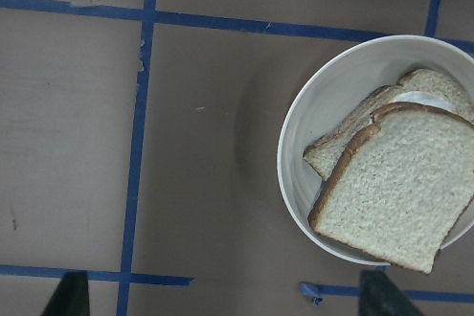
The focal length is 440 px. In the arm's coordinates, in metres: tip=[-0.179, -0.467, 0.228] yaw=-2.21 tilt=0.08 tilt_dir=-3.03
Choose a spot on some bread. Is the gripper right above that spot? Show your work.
Bread: at (398, 189)
Where the gripper would land: (187, 144)
Offset right in the image: about 0.172 m
Offset up in the image: about -0.034 m
Image right, in the arm's axes = (cos(yaw), sin(yaw)) = (cos(-2.21), sin(-2.21)) = (-0.597, -0.803)
Image up, in the arm's axes = (-sin(yaw), cos(yaw)) = (0.803, -0.597)
Move = offset right * image right + offset up * image up = 0.172 * (-0.597, -0.803) + (-0.034) * (0.803, -0.597) = (-0.130, -0.118) m
Target = tip + move = (-0.179, -0.467) + (-0.130, -0.118) = (-0.309, -0.585) m
Distance to move = sqrt((-0.130)^2 + (-0.118)^2) = 0.176 m
Lined up (within 0.02 m)? 0.176 >= 0.02, so no
